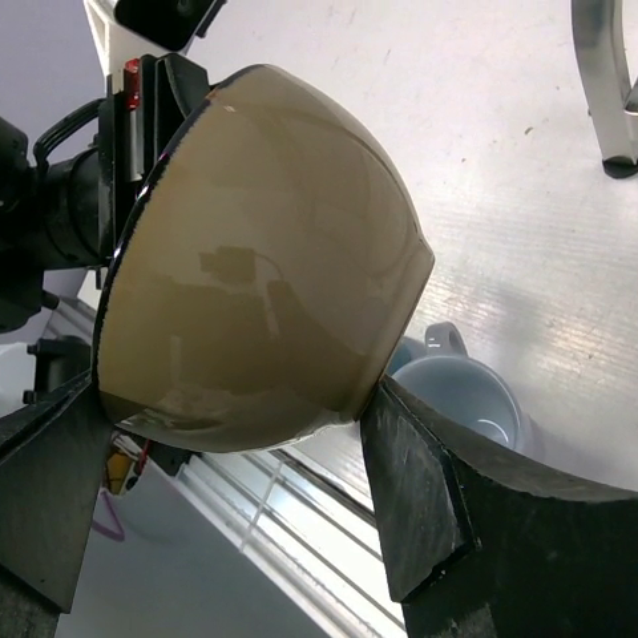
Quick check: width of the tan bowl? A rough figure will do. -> Roughly 7 centimetres
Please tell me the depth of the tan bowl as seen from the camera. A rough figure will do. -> Roughly 11 centimetres
